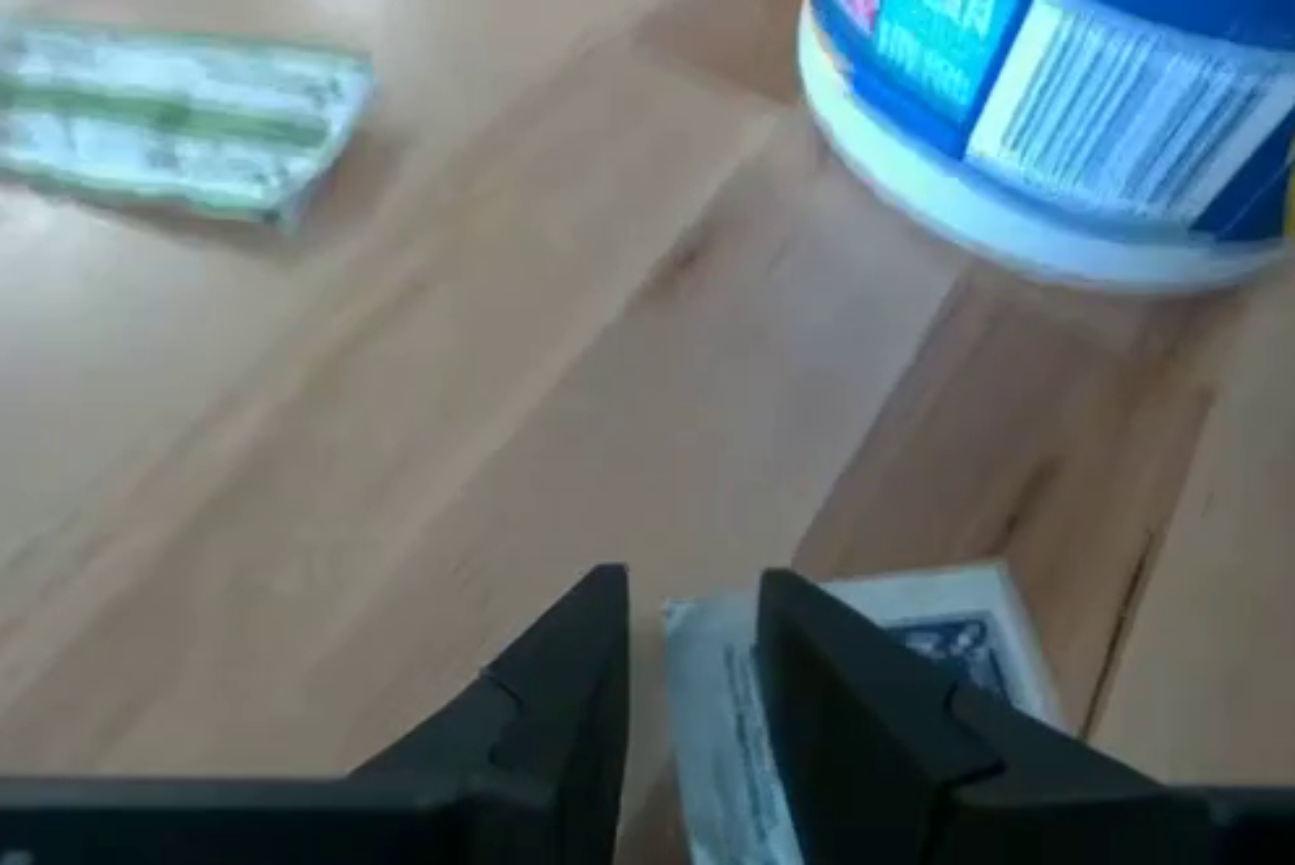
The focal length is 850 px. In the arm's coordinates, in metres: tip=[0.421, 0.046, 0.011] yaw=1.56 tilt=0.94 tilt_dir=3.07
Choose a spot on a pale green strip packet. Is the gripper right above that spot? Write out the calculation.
Pale green strip packet: pixel (118, 108)
Spot straight below the gripper: (702, 632)
Gap right in the image ≈ -0.109 m
Gap up in the image ≈ 0.102 m
Image right, in the arm's axes = (cos(yaw), sin(yaw)) = (cos(1.56), sin(1.56)) = (0.011, 1.000)
Image up, in the arm's axes = (-sin(yaw), cos(yaw)) = (-1.000, 0.011)
Move = gap right × image right + gap up × image up = -0.109 × (0.011, 1.000) + 0.102 × (-1.000, 0.011) = (-0.103, -0.108) m
Goal = tip + move = (0.421, 0.046) + (-0.103, -0.108) = (0.318, -0.062) m
Distance to move = √((-0.103)² + (-0.108)²) = 0.149 m
Lined up (within 0.02 m)? 0.149 ≥ 0.02, so no
